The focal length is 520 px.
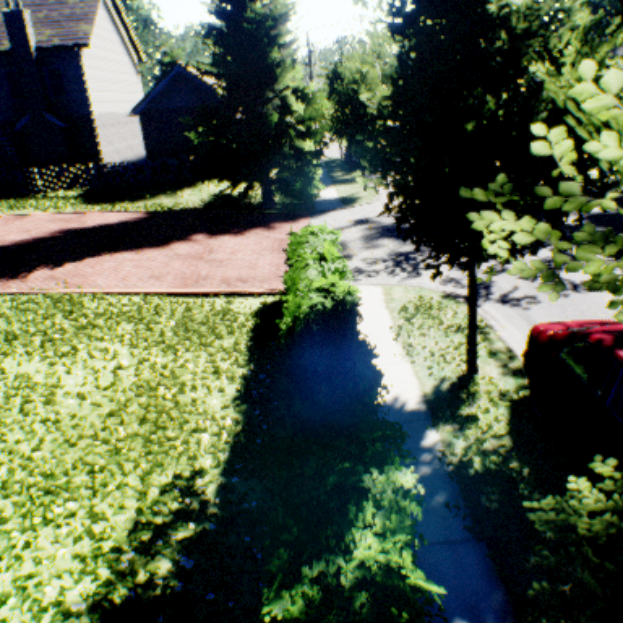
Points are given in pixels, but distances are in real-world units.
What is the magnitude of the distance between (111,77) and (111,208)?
1204 centimetres

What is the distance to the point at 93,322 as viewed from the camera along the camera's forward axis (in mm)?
11571

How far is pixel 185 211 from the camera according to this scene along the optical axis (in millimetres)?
22592

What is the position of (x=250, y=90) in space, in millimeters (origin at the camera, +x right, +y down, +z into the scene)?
(-2644, -9720, 22016)

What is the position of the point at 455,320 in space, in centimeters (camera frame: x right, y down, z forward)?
(306, 16, 1095)

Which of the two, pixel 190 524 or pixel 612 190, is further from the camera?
pixel 612 190

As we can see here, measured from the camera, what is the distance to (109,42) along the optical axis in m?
30.4

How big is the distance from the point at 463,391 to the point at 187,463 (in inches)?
170

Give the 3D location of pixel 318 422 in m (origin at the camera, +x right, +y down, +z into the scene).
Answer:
(0.09, 1.10, 5.40)

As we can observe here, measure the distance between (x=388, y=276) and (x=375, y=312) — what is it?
2548mm

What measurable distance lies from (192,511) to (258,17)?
63.5 ft

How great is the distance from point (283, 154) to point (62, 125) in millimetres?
13433

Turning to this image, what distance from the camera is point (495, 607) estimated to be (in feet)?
16.9

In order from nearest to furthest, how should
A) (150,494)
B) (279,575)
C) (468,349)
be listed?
(279,575)
(150,494)
(468,349)

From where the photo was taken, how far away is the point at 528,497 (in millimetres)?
6273

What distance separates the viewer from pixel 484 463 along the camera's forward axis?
693cm

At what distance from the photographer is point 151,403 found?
875 centimetres

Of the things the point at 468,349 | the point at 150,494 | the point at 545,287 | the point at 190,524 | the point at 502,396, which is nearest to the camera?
the point at 545,287

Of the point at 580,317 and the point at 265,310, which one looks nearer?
the point at 580,317

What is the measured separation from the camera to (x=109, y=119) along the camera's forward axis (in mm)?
29628

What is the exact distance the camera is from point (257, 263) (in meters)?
15.9

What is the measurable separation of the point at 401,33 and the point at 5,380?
8.55 m

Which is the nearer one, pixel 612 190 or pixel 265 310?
pixel 265 310
